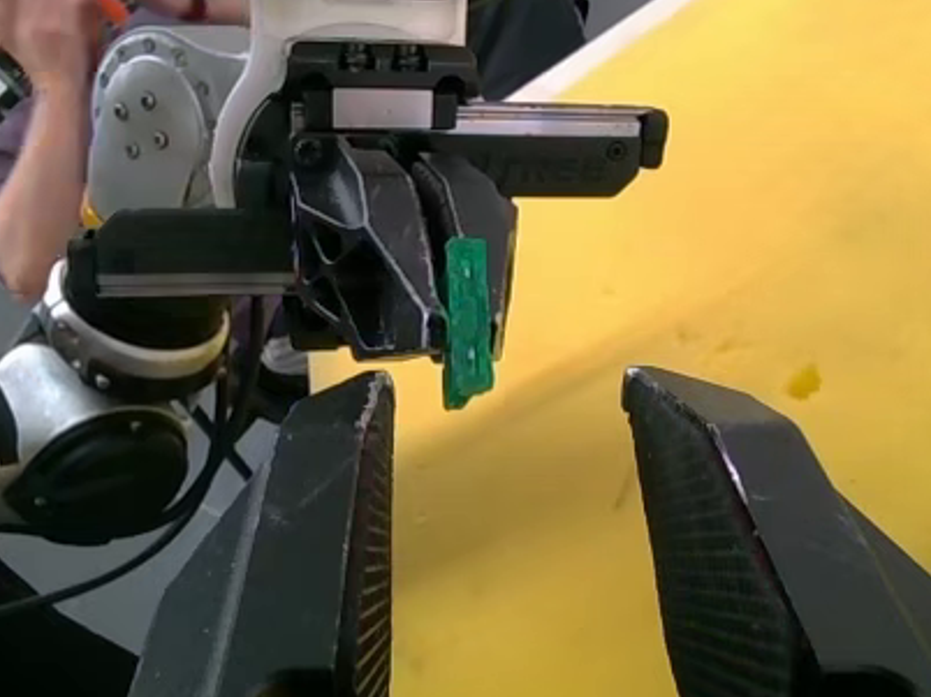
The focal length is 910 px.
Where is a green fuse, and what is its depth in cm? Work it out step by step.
Location: (468, 306)
Opposite edges: (467, 239), (467, 401)
Size in the image = 401 - 239 = 162 px
True size ~ 1.9 cm
Depth = focal length * true size / size in the image = 910 * 1.9 / 162 = 10.7 cm
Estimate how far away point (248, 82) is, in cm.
19.4
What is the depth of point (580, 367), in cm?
35.1
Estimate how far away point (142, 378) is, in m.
0.321
